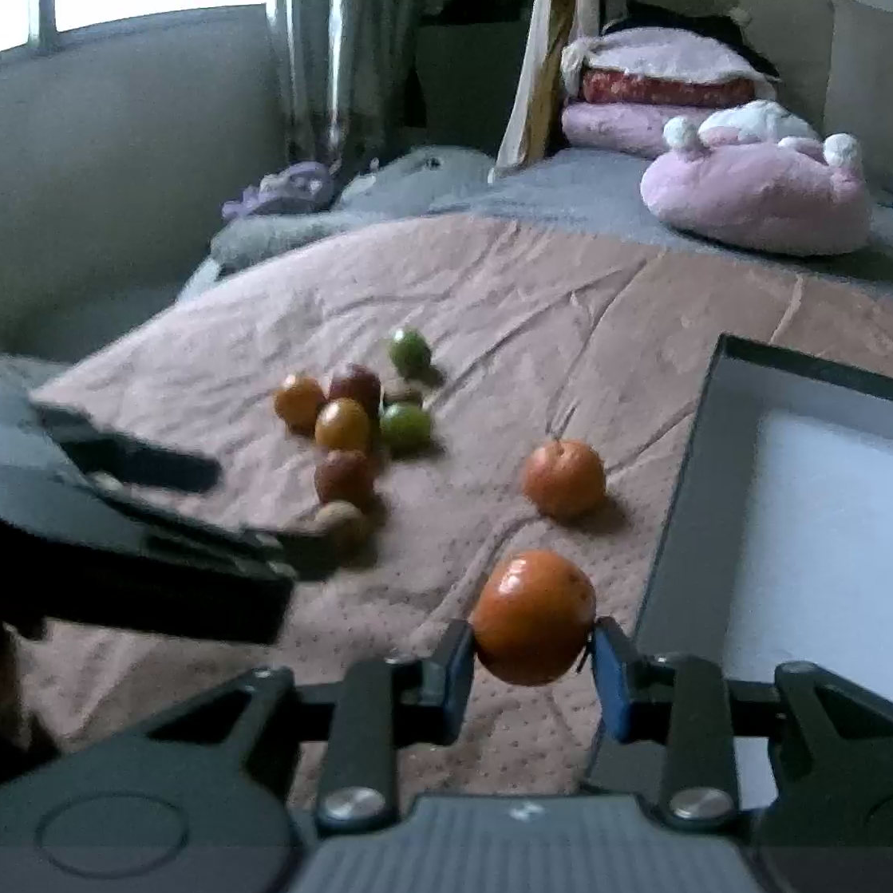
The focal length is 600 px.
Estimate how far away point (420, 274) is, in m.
0.531
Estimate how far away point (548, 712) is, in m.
0.207
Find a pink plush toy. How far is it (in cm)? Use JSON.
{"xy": [796, 197], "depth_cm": 58.9}
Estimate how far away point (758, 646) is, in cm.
23.0
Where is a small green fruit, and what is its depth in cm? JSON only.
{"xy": [406, 424], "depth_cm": 33.0}
